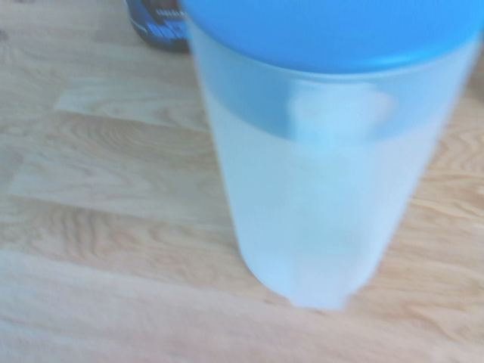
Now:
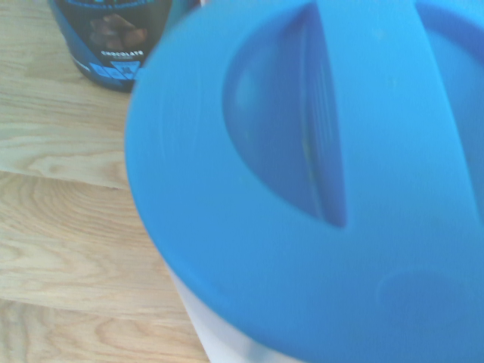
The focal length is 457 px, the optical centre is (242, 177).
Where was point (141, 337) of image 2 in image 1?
[185, 237]
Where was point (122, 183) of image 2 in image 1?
[172, 123]
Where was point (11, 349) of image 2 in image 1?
[81, 242]
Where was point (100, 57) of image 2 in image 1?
[155, 17]
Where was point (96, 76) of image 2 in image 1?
[152, 36]
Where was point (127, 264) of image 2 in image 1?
[175, 183]
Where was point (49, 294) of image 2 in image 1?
[112, 203]
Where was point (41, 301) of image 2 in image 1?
[106, 208]
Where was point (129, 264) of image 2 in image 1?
[177, 183]
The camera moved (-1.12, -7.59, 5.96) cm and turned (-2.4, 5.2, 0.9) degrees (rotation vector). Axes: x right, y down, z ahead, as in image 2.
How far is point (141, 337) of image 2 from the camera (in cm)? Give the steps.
Match in image 1: (185, 237)
Lens distortion: small
With the camera's turn undone = (185, 237) rotated by (2.4, -5.2, -0.9) degrees = (143, 220)
Disparity in y = 220 - 337 = -117 px
Pixels from centre = 220 - 177 = 43 px
Depth = (focal length * move down - pixels from centre * move ahead) / disparity = (457 * (-7.59) - 43 * 5.96) / (-117) = (-3468.63 - 256.28) / (-117) = -3724.91 / (-117) = 31.8 cm
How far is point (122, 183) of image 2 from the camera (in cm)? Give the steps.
Match in image 1: (172, 123)
Lens distortion: small
With the camera's turn undone = (172, 123) rotated by (2.4, -5.2, -0.9) degrees = (127, 104)
Disparity in y = 104 - 183 = -79 px
Pixels from centre = 104 - 177 = -73 px
Depth = (focal length * move down - pixels from centre * move ahead) / disparity = (457 * (-7.59) - (-73) * 5.96) / (-79) = (-3468.63 - (-435.08)) / (-79) = -3033.55 / (-79) = 38.4 cm
